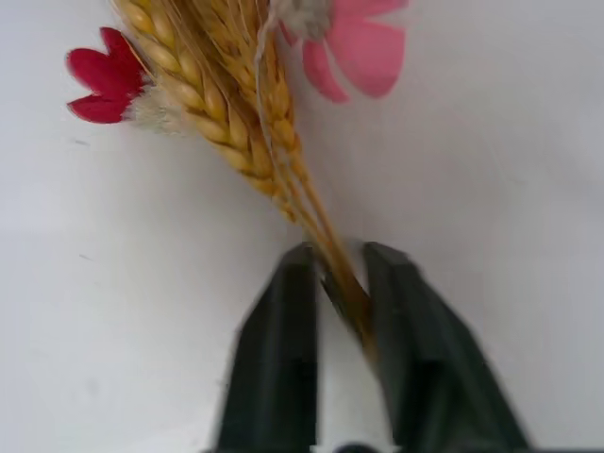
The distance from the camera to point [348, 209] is 10.6 centimetres.
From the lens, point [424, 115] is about 10.6 centimetres away.
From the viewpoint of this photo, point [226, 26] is 9.4 centimetres away.
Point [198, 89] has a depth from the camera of 9.2 centimetres.
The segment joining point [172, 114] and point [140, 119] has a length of 1.0 centimetres.
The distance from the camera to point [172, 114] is 10.1 centimetres.
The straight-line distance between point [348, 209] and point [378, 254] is 2.0 centimetres.
